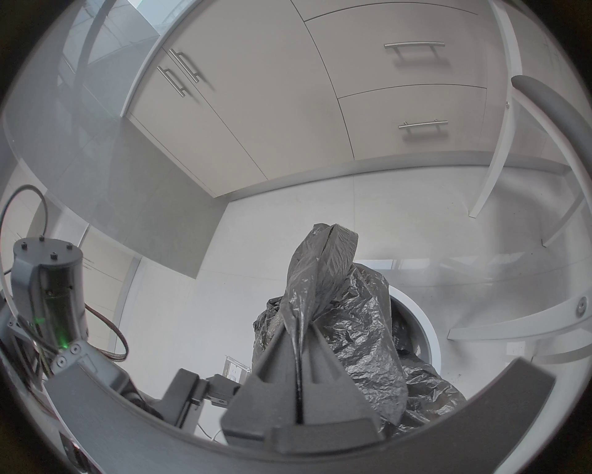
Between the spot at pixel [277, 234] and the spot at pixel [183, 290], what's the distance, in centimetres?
Roughly 61.8 centimetres
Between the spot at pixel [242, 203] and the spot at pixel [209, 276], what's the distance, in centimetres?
Roughly 44.4 centimetres
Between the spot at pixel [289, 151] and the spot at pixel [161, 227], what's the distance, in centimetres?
Roughly 65.6 centimetres
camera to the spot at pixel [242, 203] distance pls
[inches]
Roughly 35.3 inches
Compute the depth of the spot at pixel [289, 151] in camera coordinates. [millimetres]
Roughly 528 millimetres
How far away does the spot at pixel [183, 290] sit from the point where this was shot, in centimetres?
Roughly 73.4 centimetres
